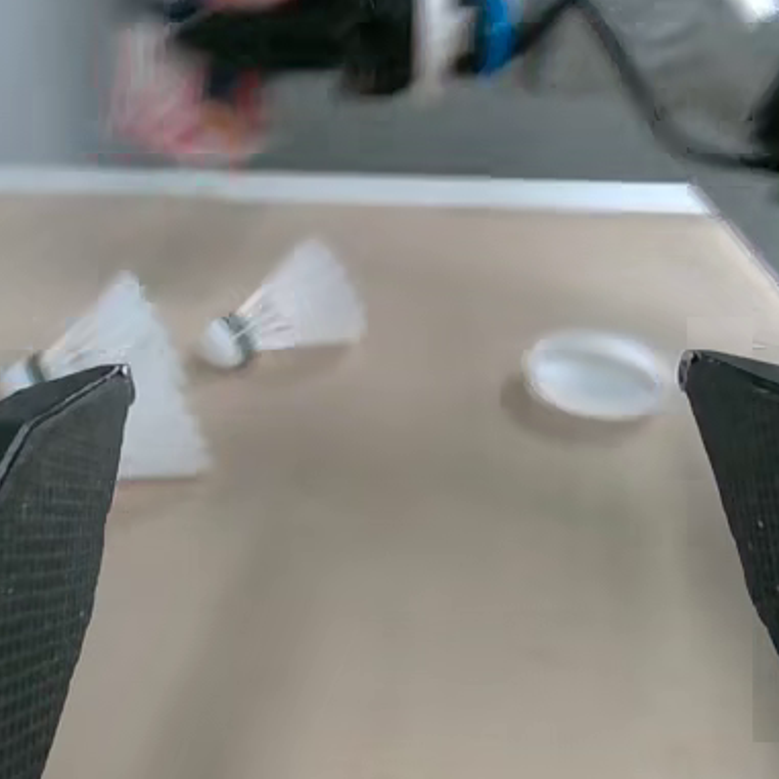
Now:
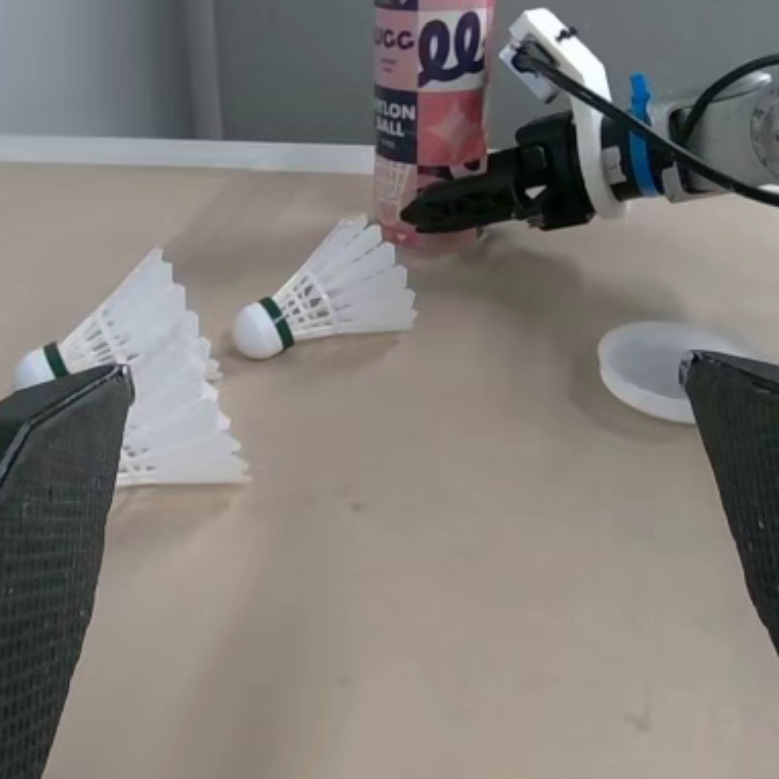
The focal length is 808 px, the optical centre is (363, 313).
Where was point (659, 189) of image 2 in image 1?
moved
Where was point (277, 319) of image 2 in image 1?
[239, 333]
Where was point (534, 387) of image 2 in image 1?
[470, 390]
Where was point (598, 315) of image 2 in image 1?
[526, 324]
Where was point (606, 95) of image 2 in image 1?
moved
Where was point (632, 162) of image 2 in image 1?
moved
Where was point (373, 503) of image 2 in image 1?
[323, 492]
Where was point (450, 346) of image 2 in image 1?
[396, 355]
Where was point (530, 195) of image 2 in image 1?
moved
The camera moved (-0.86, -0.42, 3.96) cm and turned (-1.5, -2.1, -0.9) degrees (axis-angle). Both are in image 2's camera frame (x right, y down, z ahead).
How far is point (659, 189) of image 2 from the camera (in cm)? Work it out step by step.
In image 1: it moved, so can't triangulate
Depth by eye ≈ 41.0 cm
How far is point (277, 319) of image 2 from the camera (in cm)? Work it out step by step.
In image 1: (239, 333)
Lens distortion: small
Corrected for the turn = (239, 333) rotated by (1.5, 2.1, 0.9) degrees = (269, 310)
Parallax in y = 310 - 319 = -9 px, too small to triangulate
Depth by eye ≈ 35.6 cm
